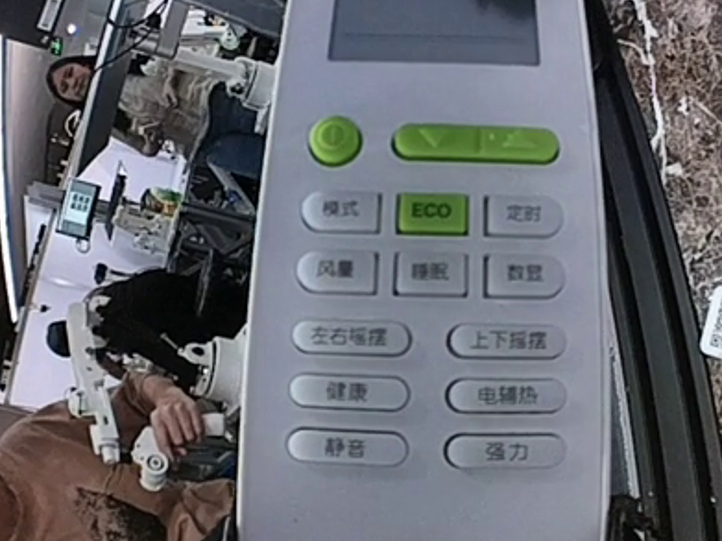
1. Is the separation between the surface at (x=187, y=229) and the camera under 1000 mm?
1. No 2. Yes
1. No
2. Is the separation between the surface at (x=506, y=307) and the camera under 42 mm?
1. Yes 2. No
2. No
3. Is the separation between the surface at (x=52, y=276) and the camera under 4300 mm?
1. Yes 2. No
1. Yes
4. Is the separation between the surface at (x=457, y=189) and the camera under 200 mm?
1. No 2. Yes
2. Yes
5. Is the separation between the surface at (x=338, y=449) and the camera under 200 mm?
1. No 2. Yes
2. Yes
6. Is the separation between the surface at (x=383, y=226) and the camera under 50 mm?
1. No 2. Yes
1. No
